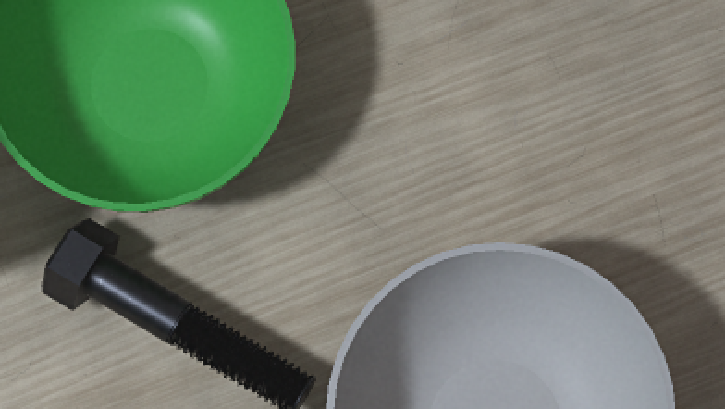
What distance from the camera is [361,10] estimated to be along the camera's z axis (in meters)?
0.867

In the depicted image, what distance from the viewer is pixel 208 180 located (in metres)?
0.826

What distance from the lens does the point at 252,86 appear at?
0.847 metres

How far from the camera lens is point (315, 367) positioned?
83.6 centimetres

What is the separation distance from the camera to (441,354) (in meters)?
0.831

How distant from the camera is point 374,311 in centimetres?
79.5

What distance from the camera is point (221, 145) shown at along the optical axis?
2.769 ft

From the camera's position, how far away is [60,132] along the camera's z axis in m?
0.846

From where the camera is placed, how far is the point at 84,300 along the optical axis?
83.5 cm
